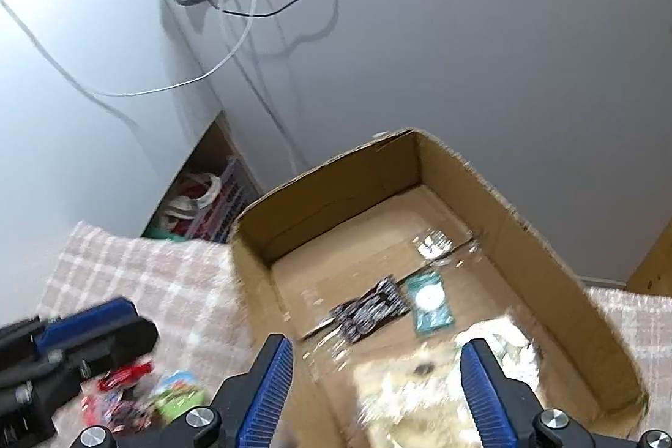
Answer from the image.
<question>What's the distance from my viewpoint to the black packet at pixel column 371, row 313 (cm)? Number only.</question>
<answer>26.0</answer>
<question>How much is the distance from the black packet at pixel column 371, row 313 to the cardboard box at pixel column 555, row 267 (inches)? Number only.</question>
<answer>5.0</answer>
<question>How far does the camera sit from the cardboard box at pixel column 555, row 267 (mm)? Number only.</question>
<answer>203</answer>
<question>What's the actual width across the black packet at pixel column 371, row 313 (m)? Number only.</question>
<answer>0.027</answer>
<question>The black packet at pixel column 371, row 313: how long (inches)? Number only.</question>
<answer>2.1</answer>
